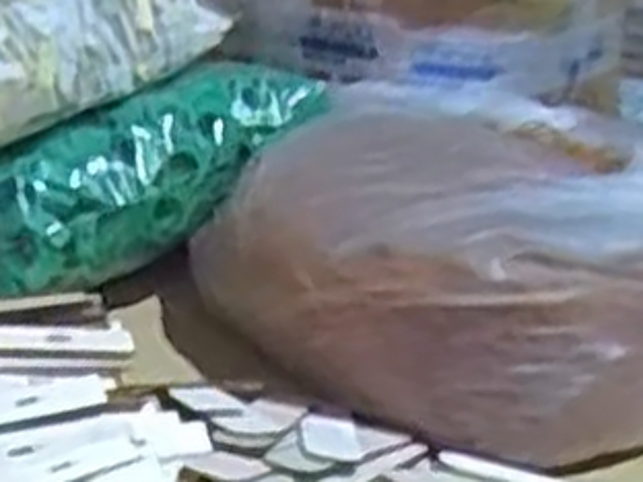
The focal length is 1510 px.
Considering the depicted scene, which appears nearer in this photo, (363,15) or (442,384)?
(442,384)

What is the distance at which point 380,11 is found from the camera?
3.237 feet

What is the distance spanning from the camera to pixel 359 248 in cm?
72.4

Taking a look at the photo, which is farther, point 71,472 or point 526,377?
point 526,377

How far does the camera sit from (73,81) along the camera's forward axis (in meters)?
0.79

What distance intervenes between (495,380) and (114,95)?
0.26m

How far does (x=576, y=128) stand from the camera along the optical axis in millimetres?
913

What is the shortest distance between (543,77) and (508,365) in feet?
1.19

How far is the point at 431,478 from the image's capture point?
0.68m

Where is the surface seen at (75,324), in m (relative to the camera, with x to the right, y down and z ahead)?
(-0.111, 0.038, 0.674)

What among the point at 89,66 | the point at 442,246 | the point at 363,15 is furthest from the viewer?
the point at 363,15

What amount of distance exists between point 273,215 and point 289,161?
0.144 feet

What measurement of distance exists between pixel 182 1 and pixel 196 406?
29.1 cm

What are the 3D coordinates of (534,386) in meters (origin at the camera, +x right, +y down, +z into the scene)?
(0.099, 0.068, 0.718)

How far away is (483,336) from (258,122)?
0.661ft

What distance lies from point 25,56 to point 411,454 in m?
0.28

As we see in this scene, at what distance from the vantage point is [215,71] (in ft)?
2.82

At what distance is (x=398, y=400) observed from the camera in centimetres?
72.4

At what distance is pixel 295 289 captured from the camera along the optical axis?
73.7 centimetres

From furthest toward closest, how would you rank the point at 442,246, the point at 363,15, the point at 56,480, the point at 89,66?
1. the point at 363,15
2. the point at 89,66
3. the point at 442,246
4. the point at 56,480

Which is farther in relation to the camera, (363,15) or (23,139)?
(363,15)

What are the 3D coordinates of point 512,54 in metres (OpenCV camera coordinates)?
(0.123, -0.121, 1.004)

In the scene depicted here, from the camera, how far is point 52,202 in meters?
0.77
